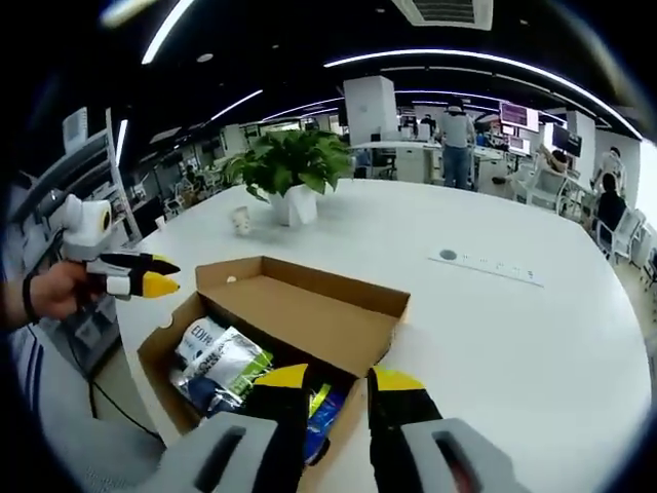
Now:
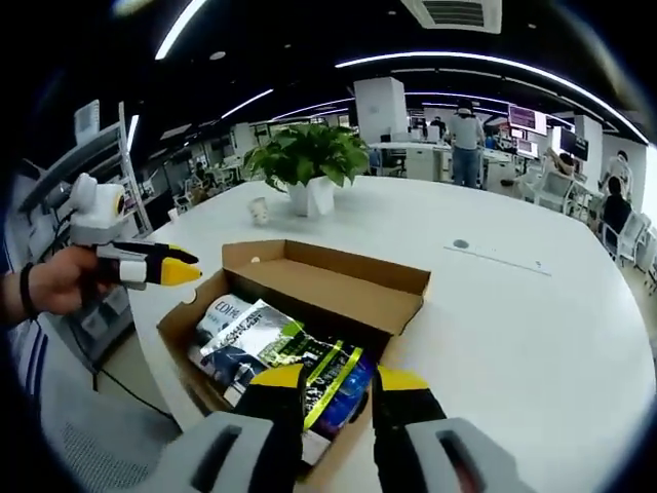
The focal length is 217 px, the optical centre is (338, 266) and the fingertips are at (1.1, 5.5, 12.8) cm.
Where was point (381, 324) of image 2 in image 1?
[348, 362]
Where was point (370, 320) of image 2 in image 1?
[338, 358]
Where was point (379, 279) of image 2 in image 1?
[356, 301]
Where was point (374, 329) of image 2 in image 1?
[340, 369]
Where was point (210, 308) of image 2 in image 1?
[187, 332]
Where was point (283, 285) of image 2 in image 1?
[256, 310]
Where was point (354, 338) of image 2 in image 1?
[323, 372]
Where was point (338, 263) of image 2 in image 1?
[315, 283]
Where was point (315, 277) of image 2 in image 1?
[292, 298]
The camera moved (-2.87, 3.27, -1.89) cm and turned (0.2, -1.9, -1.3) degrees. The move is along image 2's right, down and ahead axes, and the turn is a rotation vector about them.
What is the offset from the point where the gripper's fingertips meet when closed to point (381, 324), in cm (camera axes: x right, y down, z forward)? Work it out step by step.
Same point in image 1: (348, 362)
Lens distortion: too large to triangulate
Depth by eye ≈ 20.4 cm
Right of the camera ≈ 4.2 cm
Down from the camera ≈ 5.7 cm
Offset = (right, down, depth) − fingertips = (4.2, 5.7, 20.4) − (1.1, 5.5, 12.8) = (3.1, 0.2, 7.6) cm
Would closing now pinch that exact spot? no
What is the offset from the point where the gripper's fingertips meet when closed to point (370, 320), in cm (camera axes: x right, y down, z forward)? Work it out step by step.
Same point in image 1: (338, 358)
Lens distortion: too large to triangulate
Depth by eye ≈ 20.8 cm
Right of the camera ≈ 3.2 cm
Down from the camera ≈ 5.4 cm
Offset = (right, down, depth) − fingertips = (3.2, 5.4, 20.8) − (1.1, 5.5, 12.8) = (2.1, -0.1, 8.0) cm
Would closing now pinch that exact spot? no
